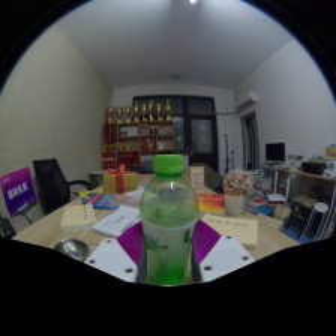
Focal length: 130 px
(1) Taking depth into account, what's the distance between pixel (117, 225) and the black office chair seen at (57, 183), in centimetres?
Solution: Best guess: 132 centimetres.
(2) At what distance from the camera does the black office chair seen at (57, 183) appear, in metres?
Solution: It's about 1.06 metres away.
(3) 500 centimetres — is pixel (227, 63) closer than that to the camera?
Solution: Yes
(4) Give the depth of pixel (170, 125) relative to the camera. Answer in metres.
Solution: 3.15 metres.
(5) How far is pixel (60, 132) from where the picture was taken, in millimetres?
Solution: I'd say 1370 millimetres.
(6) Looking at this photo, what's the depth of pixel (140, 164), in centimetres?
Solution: Maybe 304 centimetres.
